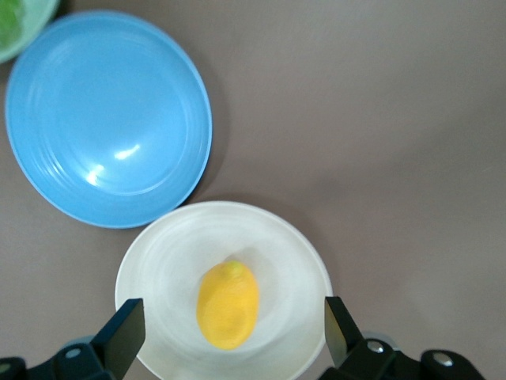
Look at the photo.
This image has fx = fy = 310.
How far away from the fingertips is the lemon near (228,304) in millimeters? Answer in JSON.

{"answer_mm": 123}

